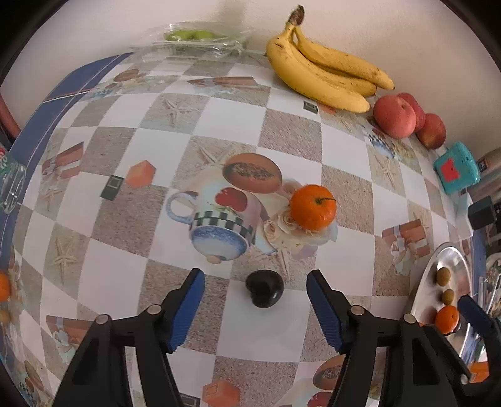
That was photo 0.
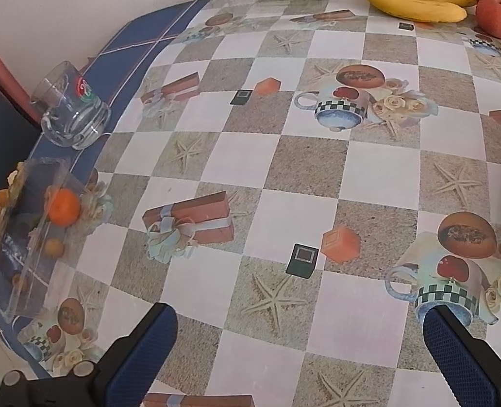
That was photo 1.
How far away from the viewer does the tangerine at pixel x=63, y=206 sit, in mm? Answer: ~306 millimetres
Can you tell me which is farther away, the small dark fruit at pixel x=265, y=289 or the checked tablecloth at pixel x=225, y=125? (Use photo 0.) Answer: the checked tablecloth
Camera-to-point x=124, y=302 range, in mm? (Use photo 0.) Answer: ~117 millimetres
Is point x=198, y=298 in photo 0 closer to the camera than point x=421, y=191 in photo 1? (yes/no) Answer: yes
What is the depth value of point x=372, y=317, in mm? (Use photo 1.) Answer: ~186 millimetres
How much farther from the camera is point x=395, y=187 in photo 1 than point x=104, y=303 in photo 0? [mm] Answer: 112 millimetres
